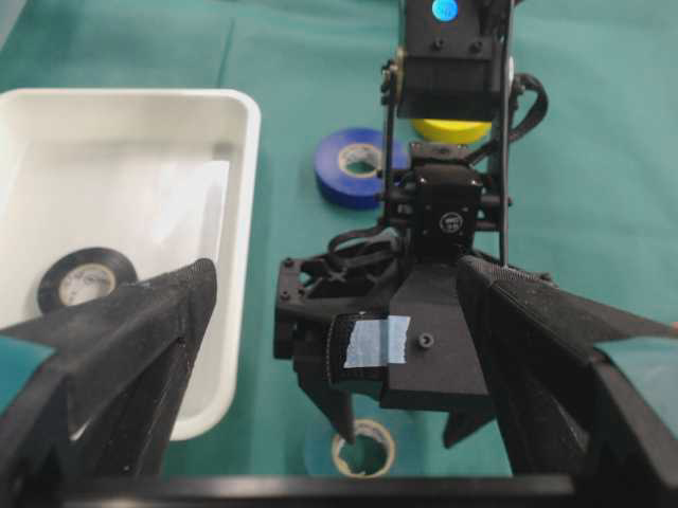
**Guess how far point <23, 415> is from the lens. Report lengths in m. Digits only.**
0.090

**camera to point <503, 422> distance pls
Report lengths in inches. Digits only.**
5.3

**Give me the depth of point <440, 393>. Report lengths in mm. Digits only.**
231

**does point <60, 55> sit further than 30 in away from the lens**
no

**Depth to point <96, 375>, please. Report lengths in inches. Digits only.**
4.1

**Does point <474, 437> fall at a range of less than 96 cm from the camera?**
yes

